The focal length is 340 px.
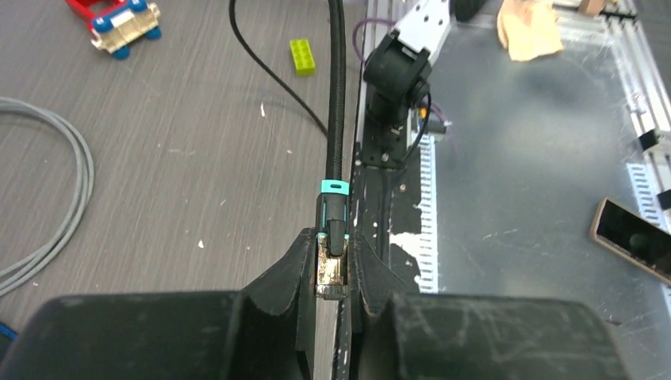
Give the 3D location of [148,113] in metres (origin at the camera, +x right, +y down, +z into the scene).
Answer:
(-0.290, -0.122, 0.528)

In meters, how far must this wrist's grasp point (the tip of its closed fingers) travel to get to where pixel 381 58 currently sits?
0.34

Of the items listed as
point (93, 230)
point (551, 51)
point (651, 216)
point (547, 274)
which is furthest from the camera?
point (551, 51)

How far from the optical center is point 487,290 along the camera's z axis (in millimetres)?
467

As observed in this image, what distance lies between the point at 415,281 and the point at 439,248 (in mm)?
61

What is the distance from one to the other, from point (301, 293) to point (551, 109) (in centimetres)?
68.8

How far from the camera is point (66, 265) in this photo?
1.403ft

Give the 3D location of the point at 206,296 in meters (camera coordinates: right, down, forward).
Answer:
(-0.013, 0.010, 0.033)

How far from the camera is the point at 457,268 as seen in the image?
0.47 meters

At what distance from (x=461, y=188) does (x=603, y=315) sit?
25.6 cm

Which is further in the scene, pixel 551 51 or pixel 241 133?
pixel 551 51

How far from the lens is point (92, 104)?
524 mm

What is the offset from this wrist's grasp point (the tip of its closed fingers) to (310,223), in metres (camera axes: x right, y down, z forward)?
(-0.032, 0.027, 0.334)

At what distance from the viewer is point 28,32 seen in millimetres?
566

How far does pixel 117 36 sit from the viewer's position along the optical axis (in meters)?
0.54

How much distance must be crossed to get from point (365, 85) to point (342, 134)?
18.99 inches

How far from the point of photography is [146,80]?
55.3cm

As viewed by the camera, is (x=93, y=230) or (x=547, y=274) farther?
(x=547, y=274)

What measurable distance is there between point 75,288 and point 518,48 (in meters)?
0.82

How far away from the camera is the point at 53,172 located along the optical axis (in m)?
0.47

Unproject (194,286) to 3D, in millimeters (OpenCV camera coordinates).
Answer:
(-180, 121, 434)

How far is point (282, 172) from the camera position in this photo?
20.10 inches

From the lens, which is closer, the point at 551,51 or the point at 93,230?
the point at 93,230

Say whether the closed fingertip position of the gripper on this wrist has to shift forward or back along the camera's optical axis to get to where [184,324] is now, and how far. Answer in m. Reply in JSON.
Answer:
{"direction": "back", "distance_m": 0.118}

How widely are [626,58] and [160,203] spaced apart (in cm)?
90.9

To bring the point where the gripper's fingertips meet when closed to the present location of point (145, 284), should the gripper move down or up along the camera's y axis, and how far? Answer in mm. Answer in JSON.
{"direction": "down", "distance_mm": 99}

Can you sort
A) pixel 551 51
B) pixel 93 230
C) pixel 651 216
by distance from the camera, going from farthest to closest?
pixel 551 51
pixel 651 216
pixel 93 230
